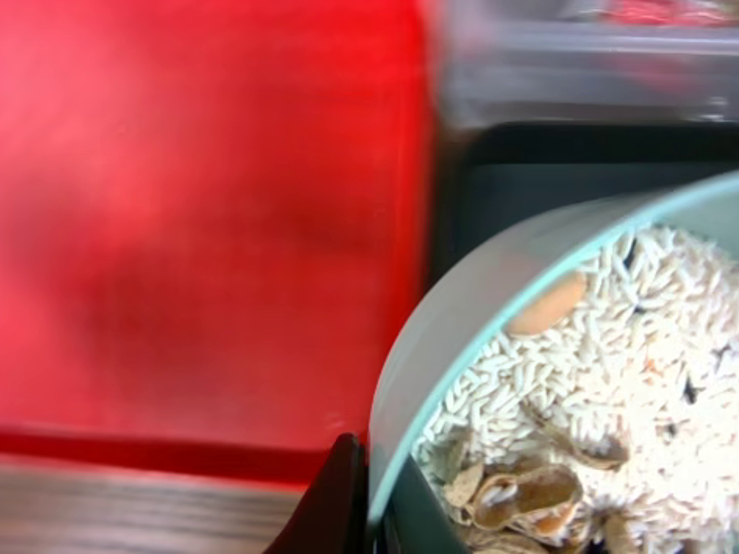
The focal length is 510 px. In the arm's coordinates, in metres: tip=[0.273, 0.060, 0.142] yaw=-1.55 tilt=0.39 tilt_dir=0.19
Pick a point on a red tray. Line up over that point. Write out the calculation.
Red tray: pixel (149, 202)
Where the gripper would land: (391, 328)
Offset right in the picture: about -0.122 m
Offset up in the picture: about 0.063 m
Picture right, in the arm's axes = (cos(yaw), sin(yaw)) = (cos(-1.55), sin(-1.55)) = (0.021, -1.000)
Picture up, in the arm's axes = (-sin(yaw), cos(yaw)) = (1.000, 0.021)
Move = offset right * picture right + offset up * picture up = -0.122 * (0.021, -1.000) + 0.063 * (1.000, 0.021) = (0.060, 0.123) m
Target = tip + move = (0.273, 0.060) + (0.060, 0.123) = (0.333, 0.183) m
Distance to move = sqrt(0.060^2 + 0.123^2) = 0.137 m
Lined up to begin with (within 0.02 m)? 0.137 >= 0.02, so no
